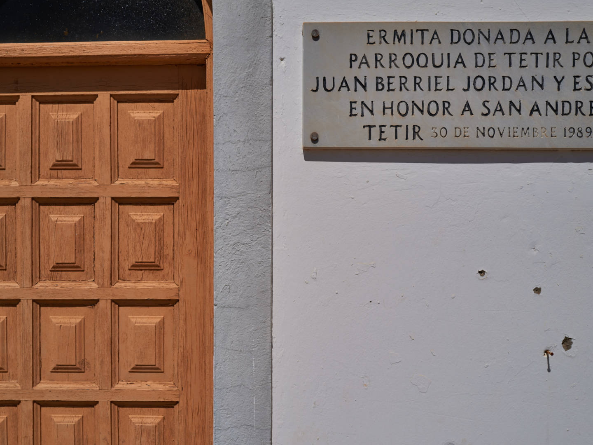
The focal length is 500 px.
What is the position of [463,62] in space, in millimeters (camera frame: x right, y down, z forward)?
(627, -600, 1903)

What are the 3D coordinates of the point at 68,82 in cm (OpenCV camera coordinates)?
(-100, -61, 212)

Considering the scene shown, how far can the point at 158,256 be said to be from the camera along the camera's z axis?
2125 mm

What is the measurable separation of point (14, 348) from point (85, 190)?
30.1 inches

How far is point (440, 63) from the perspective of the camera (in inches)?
75.0

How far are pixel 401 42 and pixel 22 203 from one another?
1717mm

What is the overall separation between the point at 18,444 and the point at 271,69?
76.2 inches

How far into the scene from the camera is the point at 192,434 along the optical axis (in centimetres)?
213

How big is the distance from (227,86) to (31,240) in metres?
1.09

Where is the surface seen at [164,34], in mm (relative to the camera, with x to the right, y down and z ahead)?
(-574, -819, 2132)

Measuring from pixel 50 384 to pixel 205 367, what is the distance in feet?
2.27

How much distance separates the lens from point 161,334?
2128 mm

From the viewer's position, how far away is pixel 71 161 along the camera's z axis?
2112 millimetres

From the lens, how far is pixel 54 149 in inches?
83.1

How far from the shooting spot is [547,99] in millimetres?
1913

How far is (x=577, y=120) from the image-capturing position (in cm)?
191

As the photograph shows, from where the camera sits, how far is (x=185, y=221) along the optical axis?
2.12m

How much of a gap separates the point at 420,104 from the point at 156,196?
45.0 inches
